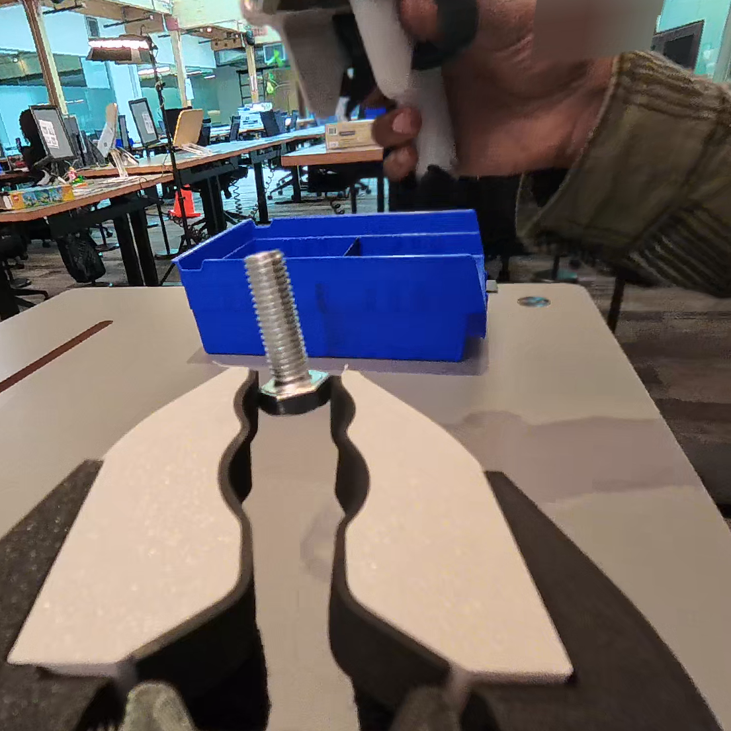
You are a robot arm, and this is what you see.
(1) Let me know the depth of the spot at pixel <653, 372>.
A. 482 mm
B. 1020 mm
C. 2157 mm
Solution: C
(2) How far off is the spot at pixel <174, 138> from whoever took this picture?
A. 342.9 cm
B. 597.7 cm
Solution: A
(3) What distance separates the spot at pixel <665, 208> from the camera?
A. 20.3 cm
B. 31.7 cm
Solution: B
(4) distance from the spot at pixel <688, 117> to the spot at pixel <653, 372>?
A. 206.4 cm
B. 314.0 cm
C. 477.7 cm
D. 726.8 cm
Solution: A
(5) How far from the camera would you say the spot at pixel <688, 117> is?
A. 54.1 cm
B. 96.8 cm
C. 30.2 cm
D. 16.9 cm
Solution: C
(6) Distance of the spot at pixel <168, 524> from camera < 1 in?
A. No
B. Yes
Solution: A
